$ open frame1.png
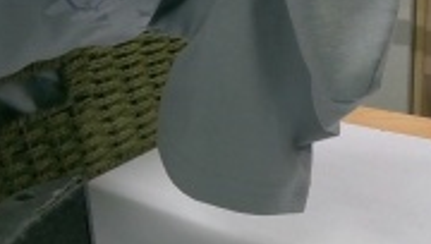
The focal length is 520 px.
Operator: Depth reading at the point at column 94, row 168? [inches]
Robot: 18.3
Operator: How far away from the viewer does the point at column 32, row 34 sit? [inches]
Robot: 11.4
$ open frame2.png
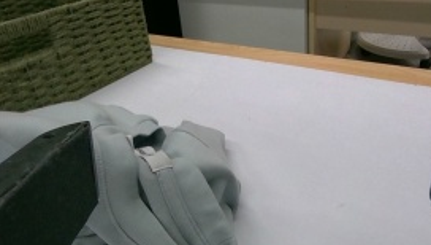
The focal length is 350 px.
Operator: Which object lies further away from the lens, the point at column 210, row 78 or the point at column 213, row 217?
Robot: point at column 210, row 78
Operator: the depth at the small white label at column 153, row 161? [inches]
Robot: 8.2
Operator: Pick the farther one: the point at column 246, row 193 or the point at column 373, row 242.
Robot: point at column 246, row 193
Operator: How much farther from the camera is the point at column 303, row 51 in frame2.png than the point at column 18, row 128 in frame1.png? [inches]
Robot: 47.8
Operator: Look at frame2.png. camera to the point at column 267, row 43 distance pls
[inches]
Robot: 68.0
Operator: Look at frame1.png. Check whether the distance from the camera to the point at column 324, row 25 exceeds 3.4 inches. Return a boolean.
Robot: true
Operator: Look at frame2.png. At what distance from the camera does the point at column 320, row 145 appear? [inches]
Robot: 12.4
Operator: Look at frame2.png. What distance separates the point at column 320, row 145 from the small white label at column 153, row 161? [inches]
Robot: 6.8
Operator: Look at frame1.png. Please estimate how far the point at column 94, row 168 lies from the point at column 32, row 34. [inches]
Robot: 7.7
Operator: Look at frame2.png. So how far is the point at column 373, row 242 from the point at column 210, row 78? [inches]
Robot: 12.1
